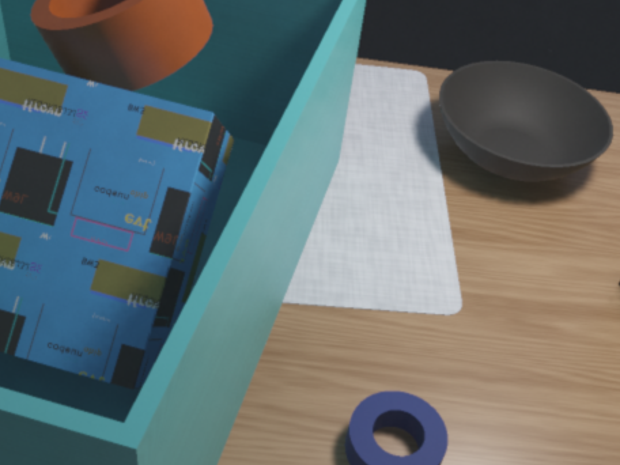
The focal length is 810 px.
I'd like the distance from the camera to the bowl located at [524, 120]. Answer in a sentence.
The bowl located at [524, 120] is at a depth of 75.4 cm.
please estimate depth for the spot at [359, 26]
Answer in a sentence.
The camera sees the spot at [359, 26] at a depth of 59.5 cm.
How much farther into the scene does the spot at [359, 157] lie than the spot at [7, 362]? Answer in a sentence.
The depth gap between the spot at [7, 362] and the farther spot at [359, 157] is 19.0 cm.
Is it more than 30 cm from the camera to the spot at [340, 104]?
Yep
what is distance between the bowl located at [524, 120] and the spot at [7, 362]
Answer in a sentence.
The actual distance between the bowl located at [524, 120] and the spot at [7, 362] is close to 49.4 cm.
